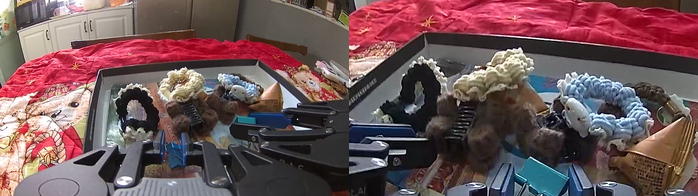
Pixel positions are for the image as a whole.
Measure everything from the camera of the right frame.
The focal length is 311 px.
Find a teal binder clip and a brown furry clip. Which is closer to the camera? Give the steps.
Teal binder clip: pixel (542, 179), depth ≈ 13.3 cm
Brown furry clip: pixel (486, 138), depth ≈ 18.1 cm
Comparison: 13.3 < 18.1
Closer: teal binder clip
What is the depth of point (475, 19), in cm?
43.0
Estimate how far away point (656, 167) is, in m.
0.15
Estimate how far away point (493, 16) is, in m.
0.43
